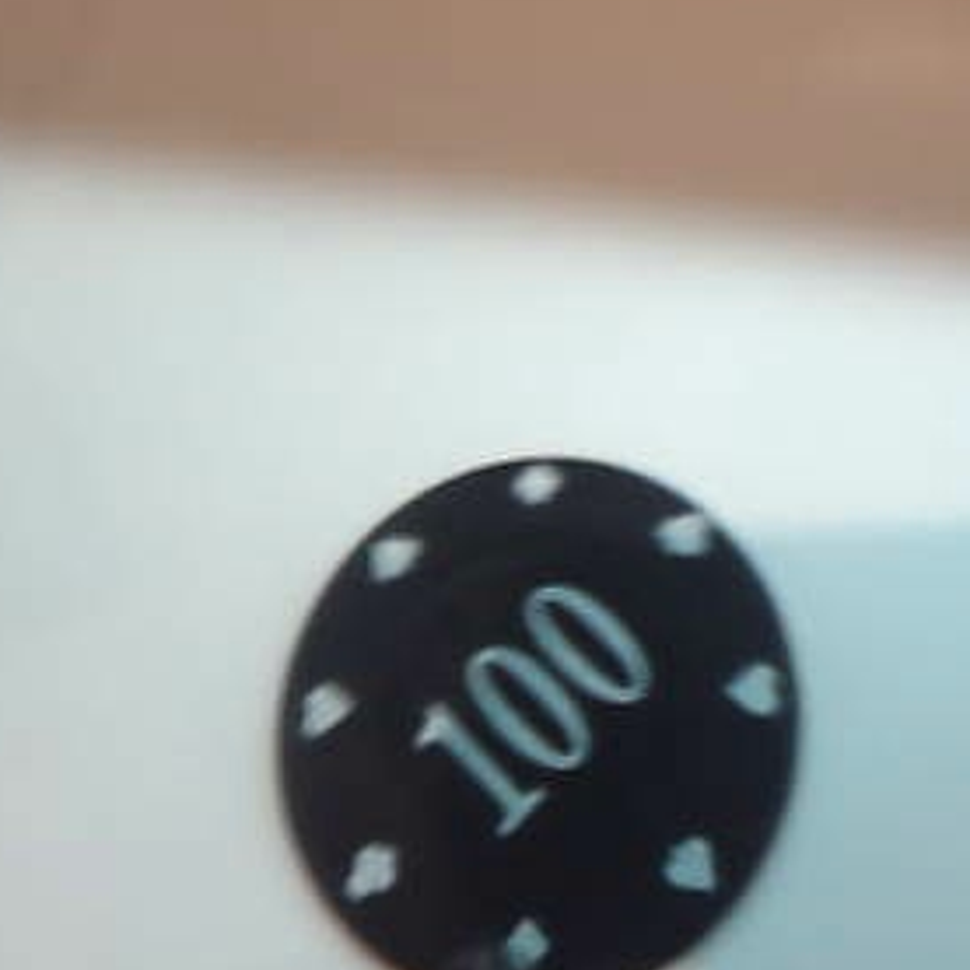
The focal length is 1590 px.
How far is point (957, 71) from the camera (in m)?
0.13
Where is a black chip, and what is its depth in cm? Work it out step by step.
Position in the image: (537, 723)
Opposite edges: (284, 692), (794, 759)
Span in pixels = √((794 - 284)² + (759 - 692)²) = 514 px
True span ≈ 3.8 cm
Distance from the camera = focal length · true span / span in pixels = 1590 · 3.8 / 514 = 11.8 cm
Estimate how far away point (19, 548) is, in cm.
13.3
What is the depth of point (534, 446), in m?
0.12
